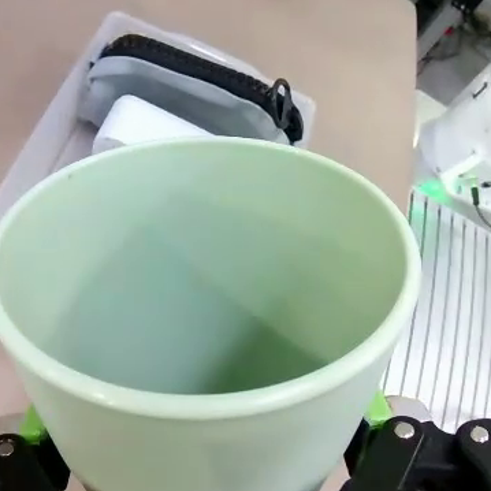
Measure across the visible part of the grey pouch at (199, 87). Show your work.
Real span: about 17.2 cm
Edge pixels: (86, 77), (290, 96)
Span in the image = sqrt((290 - 86)^2 + (96 - 77)^2) = 205 px
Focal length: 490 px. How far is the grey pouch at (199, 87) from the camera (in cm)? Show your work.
Depth = focal length * real span / span in the image = 490 * 17.2 / 205 = 41.1 cm
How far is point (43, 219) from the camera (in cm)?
10.5
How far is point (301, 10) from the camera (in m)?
0.63
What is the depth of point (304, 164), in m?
0.11
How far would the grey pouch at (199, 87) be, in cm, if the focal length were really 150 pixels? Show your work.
Depth = focal length * real span / span in the image = 150 * 17.2 / 205 = 12.6 cm
